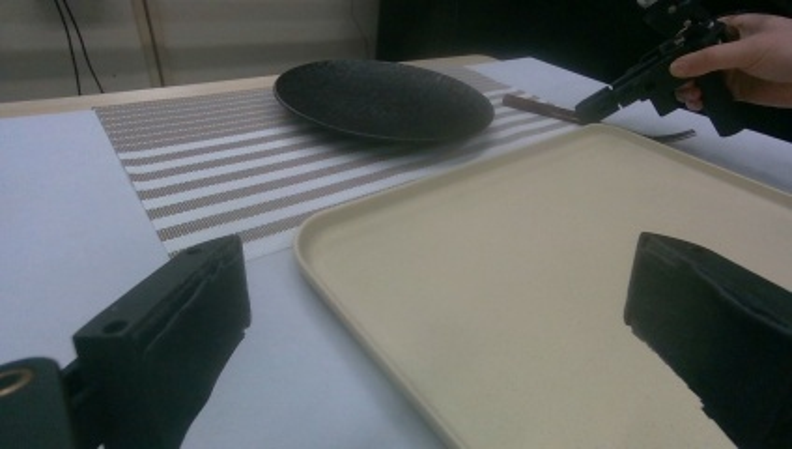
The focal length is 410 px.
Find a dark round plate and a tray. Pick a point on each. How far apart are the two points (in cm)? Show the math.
Dark round plate: pixel (370, 98), depth ≈ 42.0 cm
Tray: pixel (466, 266), depth ≈ 23.4 cm
Offset across the image ≈ 16.9 cm
Depth offset = 42.0 - 23.4 = 18.6 cm
Straight-line distance = √(offset across the image² + depth offset²) = √(16.9² + 18.6²) = 25.1 cm
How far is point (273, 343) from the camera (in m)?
0.182
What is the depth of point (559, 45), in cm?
107.3
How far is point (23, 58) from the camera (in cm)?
106.0
